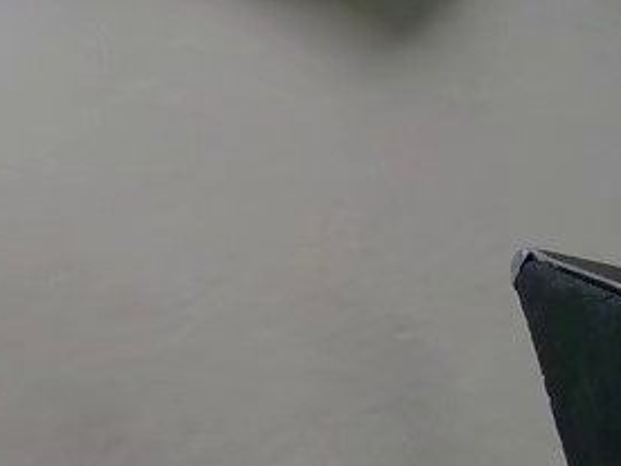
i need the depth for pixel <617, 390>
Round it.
9 centimetres.

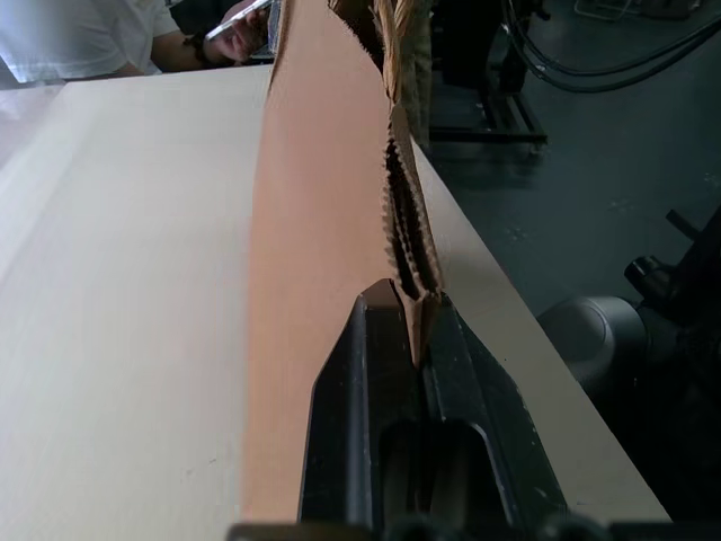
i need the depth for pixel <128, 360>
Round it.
24 centimetres.

